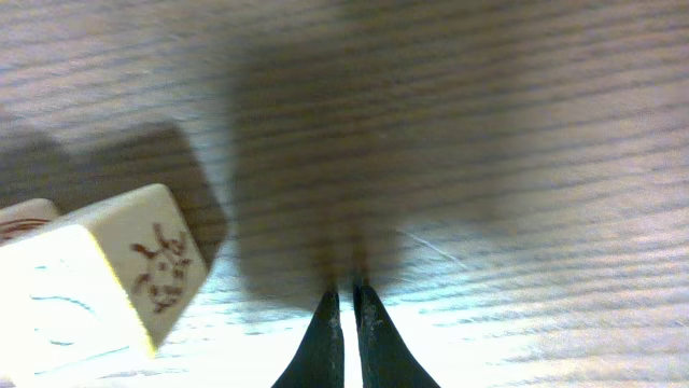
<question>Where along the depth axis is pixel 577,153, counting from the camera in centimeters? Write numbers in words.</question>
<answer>Nine centimetres</answer>
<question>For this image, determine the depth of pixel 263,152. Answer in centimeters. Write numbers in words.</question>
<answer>Nine centimetres</answer>
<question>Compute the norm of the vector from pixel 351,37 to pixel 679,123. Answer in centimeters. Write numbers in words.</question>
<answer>Eight centimetres</answer>
